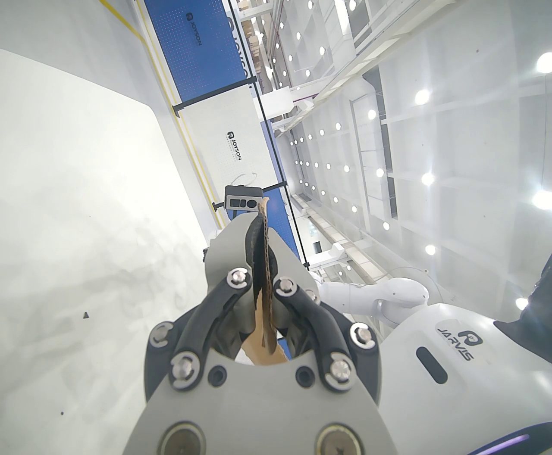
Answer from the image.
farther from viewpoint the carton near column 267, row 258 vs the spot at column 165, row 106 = spot at column 165, row 106
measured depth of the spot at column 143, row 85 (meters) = 2.04
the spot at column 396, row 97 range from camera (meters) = 3.98
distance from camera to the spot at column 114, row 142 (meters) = 0.38
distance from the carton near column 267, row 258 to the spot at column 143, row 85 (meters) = 2.75
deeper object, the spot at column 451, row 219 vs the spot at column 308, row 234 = spot at column 308, row 234
